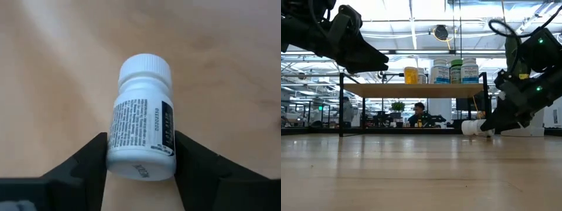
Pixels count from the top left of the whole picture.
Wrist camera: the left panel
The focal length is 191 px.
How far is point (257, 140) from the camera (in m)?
0.116
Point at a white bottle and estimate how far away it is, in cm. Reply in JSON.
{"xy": [142, 117], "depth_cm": 9.3}
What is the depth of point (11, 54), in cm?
23.0
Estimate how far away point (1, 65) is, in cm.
22.1
